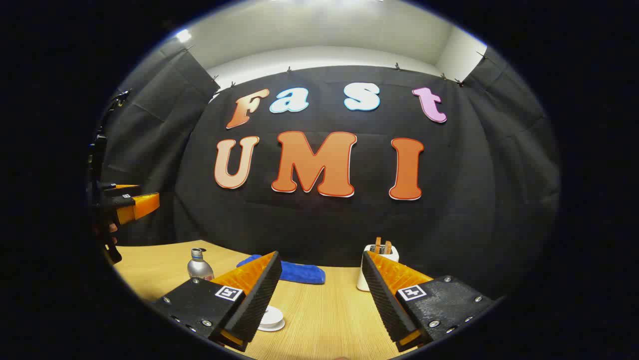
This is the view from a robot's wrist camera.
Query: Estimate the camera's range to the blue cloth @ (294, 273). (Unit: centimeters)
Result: 50.6
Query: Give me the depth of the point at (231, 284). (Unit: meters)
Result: 0.073
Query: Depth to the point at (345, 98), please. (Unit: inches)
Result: 28.8
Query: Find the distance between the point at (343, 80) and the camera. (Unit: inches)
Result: 30.6
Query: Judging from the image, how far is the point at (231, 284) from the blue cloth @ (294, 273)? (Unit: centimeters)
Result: 53.1
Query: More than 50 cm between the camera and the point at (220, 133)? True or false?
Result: True.
